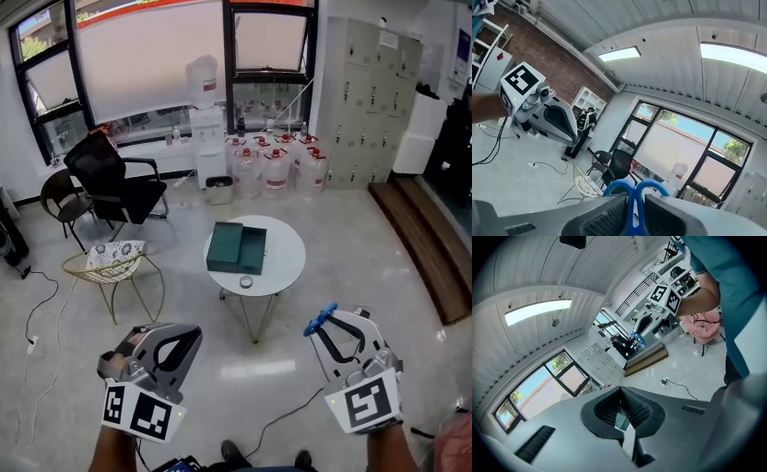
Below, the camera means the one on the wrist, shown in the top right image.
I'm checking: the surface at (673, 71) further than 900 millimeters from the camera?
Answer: Yes.
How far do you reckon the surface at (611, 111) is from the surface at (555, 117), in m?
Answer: Roughly 4.464 meters.
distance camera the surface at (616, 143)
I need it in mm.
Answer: Looks like 4223 millimeters.
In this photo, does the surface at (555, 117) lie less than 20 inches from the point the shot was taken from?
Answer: Yes.
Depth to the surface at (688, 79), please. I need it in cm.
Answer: 223.7 centimeters.
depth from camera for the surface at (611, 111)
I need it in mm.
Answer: Looks like 4711 millimeters.
